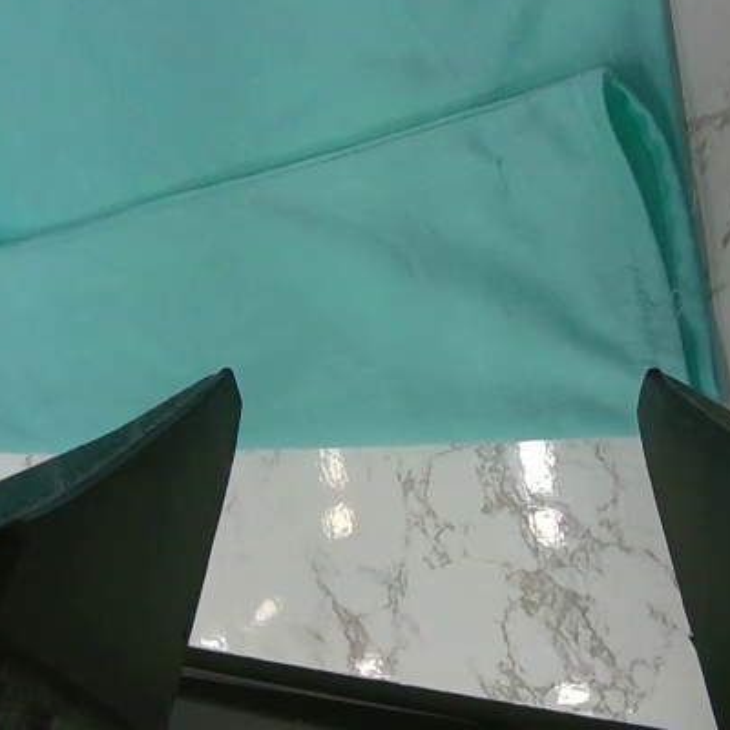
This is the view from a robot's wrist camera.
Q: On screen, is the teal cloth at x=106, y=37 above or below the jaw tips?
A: above
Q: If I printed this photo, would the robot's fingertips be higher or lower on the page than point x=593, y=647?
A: higher
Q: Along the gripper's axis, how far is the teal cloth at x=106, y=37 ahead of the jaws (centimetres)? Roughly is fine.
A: ~22 cm
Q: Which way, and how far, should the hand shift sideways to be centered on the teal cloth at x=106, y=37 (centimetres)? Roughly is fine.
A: 15 cm to the left
